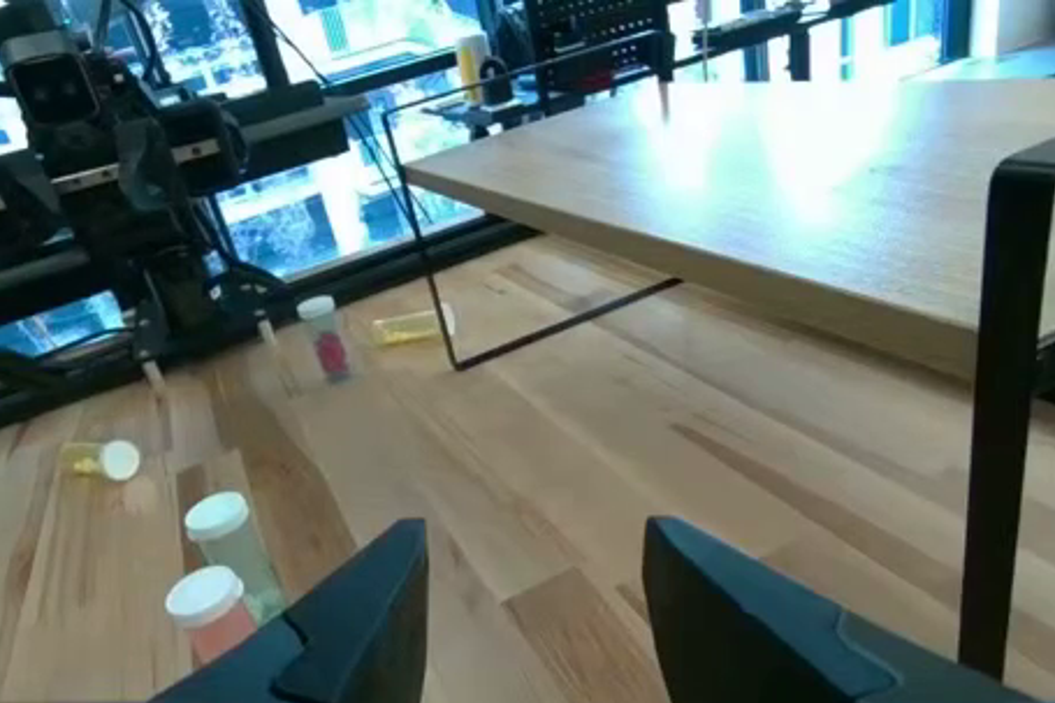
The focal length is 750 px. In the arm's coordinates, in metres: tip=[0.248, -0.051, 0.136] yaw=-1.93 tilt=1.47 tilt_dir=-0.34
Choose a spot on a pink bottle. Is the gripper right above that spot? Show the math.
Pink bottle: pixel (207, 599)
Where the gripper would land: below the image
Error right in the image ≈ -0.131 m
Error up in the image ≈ 0.124 m
Image right, in the arm's axes = (cos(yaw), sin(yaw)) = (cos(-1.93), sin(-1.93)) = (-0.352, -0.936)
Image up, in the arm's axes = (-sin(yaw), cos(yaw)) = (0.936, -0.352)
Move = error right · image right + error up · image up = -0.131 · (-0.352, -0.936) + 0.124 · (0.936, -0.352) = (0.162, 0.079) m
Target = tip + move = (0.248, -0.051) + (0.162, 0.079) = (0.410, 0.028) m
Length of the move = √(0.162² + 0.079²) = 0.180 m
Lined up (within 0.02 m)? 0.180 ≥ 0.02, so no
